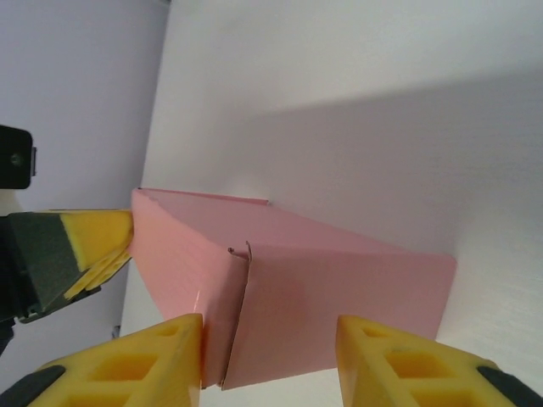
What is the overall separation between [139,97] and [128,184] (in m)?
0.187

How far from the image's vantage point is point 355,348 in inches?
2.98

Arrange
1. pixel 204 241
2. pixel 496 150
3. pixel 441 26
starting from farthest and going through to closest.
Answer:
1. pixel 441 26
2. pixel 496 150
3. pixel 204 241

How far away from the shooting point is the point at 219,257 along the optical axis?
0.280 ft

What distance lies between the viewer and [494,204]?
126 millimetres

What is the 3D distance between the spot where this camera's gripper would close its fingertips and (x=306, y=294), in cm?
1.3

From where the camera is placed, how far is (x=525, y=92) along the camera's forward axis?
12.2 centimetres

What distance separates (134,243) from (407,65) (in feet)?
0.602

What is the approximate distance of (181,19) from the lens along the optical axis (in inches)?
21.88

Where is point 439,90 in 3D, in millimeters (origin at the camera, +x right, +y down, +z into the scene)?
(76, -52, 151)

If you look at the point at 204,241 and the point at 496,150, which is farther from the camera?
the point at 496,150

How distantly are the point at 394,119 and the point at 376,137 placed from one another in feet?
0.045

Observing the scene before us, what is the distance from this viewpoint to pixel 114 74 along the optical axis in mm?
669

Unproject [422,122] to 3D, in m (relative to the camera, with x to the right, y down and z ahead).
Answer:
(0.071, -0.038, 0.156)

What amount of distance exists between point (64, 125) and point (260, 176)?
1.826 ft

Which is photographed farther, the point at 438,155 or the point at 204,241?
the point at 438,155

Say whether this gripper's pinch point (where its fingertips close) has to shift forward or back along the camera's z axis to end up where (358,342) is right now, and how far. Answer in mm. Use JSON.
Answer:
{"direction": "back", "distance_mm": 19}

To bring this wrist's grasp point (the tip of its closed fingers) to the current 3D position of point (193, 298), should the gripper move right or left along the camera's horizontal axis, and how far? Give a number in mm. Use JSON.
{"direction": "left", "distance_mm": 25}

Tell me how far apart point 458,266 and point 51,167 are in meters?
0.725

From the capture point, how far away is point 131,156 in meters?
0.714

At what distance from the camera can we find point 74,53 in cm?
62.7

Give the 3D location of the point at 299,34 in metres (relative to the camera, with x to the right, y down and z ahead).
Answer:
(0.020, -0.129, 0.252)

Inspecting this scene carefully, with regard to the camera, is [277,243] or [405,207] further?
[405,207]

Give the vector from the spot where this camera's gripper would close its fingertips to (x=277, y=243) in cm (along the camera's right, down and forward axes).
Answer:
(0.0, -2.4, 0.2)

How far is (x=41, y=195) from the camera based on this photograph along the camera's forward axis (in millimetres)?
642

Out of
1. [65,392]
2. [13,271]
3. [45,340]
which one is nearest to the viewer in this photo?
[65,392]

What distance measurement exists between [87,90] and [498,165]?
72.4 cm
